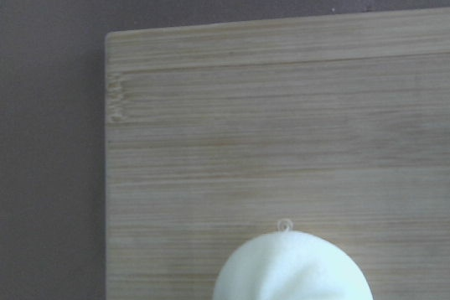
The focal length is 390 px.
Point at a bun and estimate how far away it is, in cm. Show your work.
Location: (292, 282)
Endpoints: (217, 279), (365, 279)
Size in the image = 365 - 217 = 148 px
Physical size ~ 5.3 cm
Distance = focal length * physical size / size in the image = 390 * 5.3 / 148 = 14.0 cm
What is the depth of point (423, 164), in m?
0.16
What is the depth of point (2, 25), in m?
0.20
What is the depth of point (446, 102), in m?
0.16
